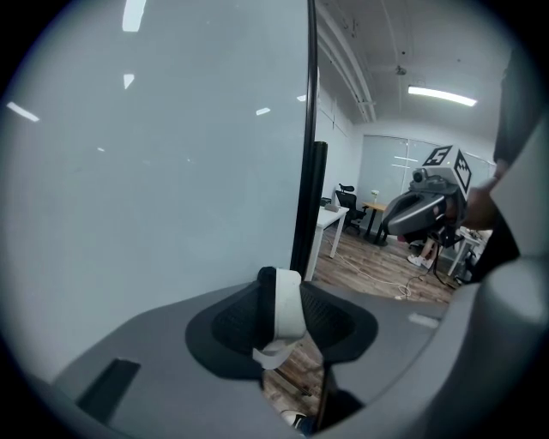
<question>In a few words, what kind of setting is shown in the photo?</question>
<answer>An office-like indoor workspace</answer>
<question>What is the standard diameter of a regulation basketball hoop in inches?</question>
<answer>A regulation basketball hoop has an inner diameter of 18 inches.</answer>
<question>Where along the depth axis is the spot seen at (288, 310), counting from the camera? No need to be exact. Tell me briefly.</question>
<answer>I'd say 9 cm.</answer>
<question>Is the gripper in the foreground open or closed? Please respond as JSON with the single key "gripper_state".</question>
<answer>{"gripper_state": "closed"}</answer>
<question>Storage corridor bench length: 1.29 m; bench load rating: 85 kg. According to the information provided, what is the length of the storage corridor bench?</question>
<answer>The storage corridor bench is 1.29 m long.</answer>
<question>Which is at less depth: the surface at (373, 167) or the surface at (171, 205)? Tell me briefly.</question>
<answer>Pretty sure it's the surface at (171, 205).</answer>
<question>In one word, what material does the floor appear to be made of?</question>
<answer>Wood</answer>
